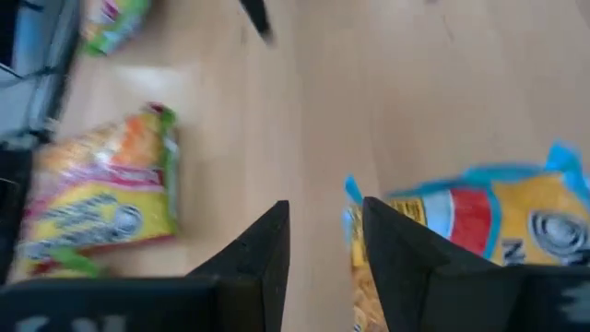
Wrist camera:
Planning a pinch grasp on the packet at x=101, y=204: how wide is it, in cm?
12.3 centimeters
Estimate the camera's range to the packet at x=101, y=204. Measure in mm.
212 millimeters
